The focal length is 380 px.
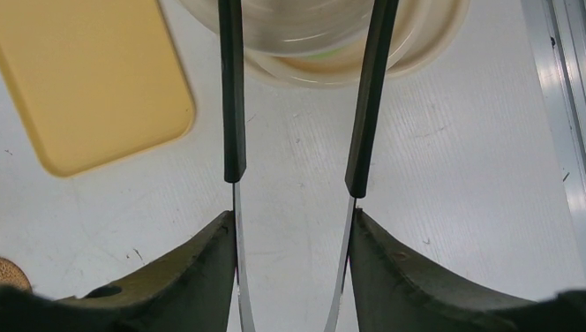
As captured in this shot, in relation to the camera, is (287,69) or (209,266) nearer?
(209,266)

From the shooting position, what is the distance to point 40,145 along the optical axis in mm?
476

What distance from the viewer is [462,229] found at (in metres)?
0.399

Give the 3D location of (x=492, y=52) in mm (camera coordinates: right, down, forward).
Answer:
(192, -109, 363)

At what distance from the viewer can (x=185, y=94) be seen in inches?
16.83

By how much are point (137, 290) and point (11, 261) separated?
1.941 feet

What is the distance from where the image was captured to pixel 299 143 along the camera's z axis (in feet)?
1.364

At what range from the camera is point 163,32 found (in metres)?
0.420

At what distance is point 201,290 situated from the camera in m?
0.088

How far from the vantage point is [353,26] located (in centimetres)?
15.4

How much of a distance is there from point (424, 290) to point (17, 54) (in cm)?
55.2

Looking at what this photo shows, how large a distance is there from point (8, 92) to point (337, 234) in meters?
0.430

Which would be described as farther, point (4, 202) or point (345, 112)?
point (4, 202)

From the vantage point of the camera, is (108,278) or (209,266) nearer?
(209,266)

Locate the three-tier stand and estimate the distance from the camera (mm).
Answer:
(442, 9), 353 mm

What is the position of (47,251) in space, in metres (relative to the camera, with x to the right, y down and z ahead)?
(-0.332, 0.115, 0.512)

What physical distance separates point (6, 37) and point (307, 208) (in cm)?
41.5

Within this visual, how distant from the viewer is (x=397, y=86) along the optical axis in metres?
0.385
